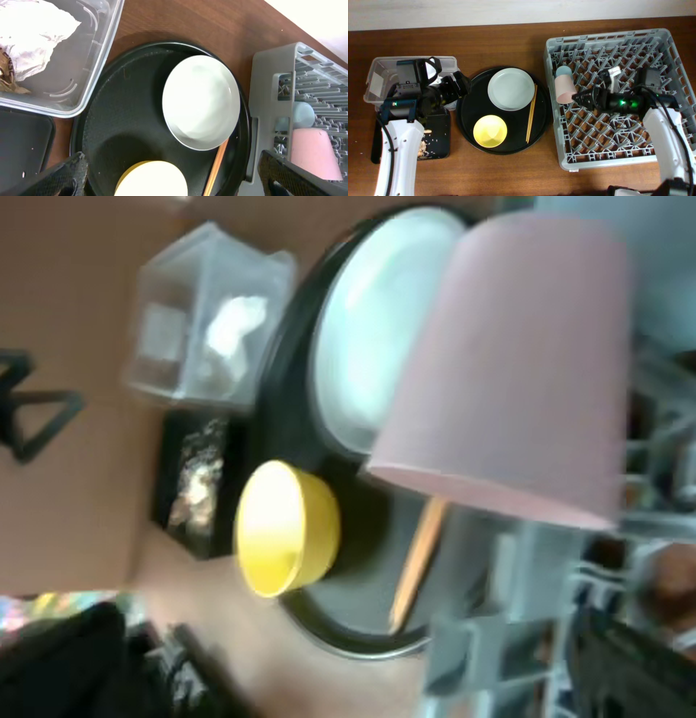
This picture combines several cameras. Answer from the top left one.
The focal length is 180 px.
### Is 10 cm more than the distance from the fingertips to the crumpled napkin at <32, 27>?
No.

